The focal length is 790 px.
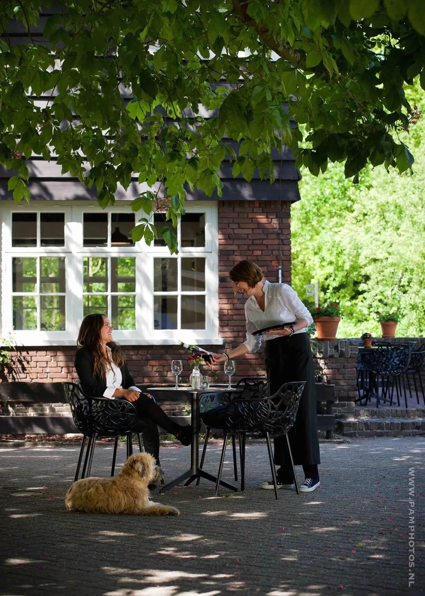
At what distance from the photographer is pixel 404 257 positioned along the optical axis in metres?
24.4

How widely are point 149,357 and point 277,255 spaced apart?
7.38ft

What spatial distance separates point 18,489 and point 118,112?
3369mm

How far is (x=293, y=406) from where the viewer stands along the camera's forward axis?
645 centimetres

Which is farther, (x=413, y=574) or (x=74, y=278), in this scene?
(x=74, y=278)

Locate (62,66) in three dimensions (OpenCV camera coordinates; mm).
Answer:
(-968, -1489, 5070)

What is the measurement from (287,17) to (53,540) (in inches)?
139

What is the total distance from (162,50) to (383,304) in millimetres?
24079

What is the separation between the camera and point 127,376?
7.48 metres

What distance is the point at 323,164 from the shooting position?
520cm

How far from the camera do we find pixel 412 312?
1006 inches

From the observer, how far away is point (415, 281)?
81.9 ft

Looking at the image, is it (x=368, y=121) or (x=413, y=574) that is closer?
(x=413, y=574)

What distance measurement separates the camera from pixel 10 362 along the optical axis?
1064cm

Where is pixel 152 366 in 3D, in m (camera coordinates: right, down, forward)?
(-0.82, 0.93, 10.76)

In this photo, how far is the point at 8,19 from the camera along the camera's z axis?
664cm

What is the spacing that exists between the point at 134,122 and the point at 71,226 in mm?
4407

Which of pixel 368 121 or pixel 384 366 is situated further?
pixel 384 366

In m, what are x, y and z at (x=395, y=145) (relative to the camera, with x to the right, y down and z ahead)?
(1.18, -0.98, 5.07)

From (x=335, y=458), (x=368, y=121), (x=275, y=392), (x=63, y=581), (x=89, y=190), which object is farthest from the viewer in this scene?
(x=89, y=190)

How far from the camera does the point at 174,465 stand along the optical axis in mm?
8242

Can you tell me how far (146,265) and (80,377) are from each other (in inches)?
163

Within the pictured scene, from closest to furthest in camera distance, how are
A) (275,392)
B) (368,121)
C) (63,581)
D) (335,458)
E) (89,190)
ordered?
(63,581), (368,121), (275,392), (335,458), (89,190)
